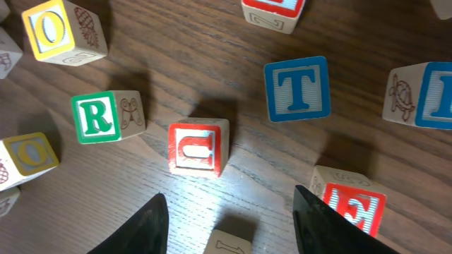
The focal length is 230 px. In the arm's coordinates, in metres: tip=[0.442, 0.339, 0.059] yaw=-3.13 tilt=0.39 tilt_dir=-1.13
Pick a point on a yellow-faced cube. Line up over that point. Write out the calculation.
Yellow-faced cube: at (29, 159)
Going straight down, the gripper lands at: (239, 170)
Error right in the image ≈ -0.147 m
Error up in the image ≈ 0.006 m
Image right, in the arm's axes = (cos(yaw), sin(yaw)) = (cos(-3.13), sin(-3.13)) = (-1.000, -0.012)
Image up, in the arm's axes = (-sin(yaw), cos(yaw)) = (0.012, -1.000)
Move = error right * image right + error up * image up = -0.147 * (-1.000, -0.012) + 0.006 * (0.012, -1.000) = (0.147, -0.004) m
New position = tip + move = (0.442, 0.339) + (0.147, -0.004) = (0.589, 0.335) m
Length of the move = sqrt(0.147^2 + (-0.004)^2) = 0.147 m
Lined up before moving (within 0.02 m)? 0.147 >= 0.02, so no
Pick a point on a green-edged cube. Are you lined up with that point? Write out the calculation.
Green-edged cube: at (109, 116)
Going straight down, the gripper lands at: (239, 170)
Error right in the image ≈ -0.074 m
Error up in the image ≈ 0.038 m
Image right, in the arm's axes = (cos(yaw), sin(yaw)) = (cos(-3.13), sin(-3.13)) = (-1.000, -0.012)
Image up, in the arm's axes = (-sin(yaw), cos(yaw)) = (0.012, -1.000)
Move = error right * image right + error up * image up = -0.074 * (-1.000, -0.012) + 0.038 * (0.012, -1.000) = (0.074, -0.037) m
New position = tip + move = (0.442, 0.339) + (0.074, -0.037) = (0.516, 0.302) m
Length of the move = sqrt(0.074^2 + (-0.037)^2) = 0.083 m
Lined up (within 0.02 m)? 0.083 >= 0.02, so no
